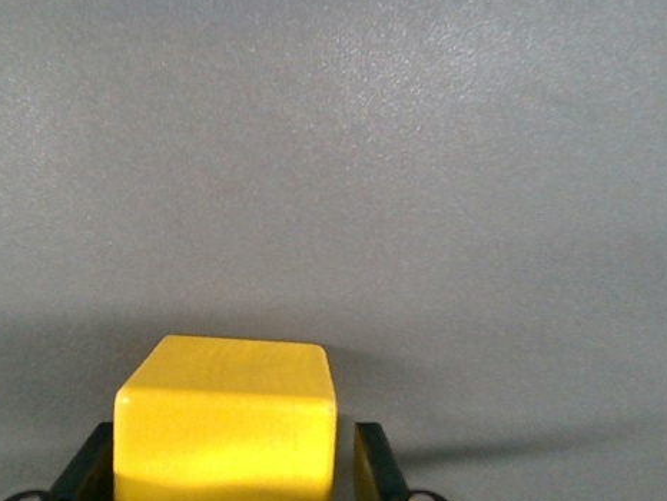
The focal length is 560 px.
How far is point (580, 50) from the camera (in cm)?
16.1
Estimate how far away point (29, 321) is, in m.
0.171
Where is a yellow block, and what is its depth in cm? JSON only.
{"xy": [226, 421], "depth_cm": 11.9}
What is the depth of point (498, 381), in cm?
16.9
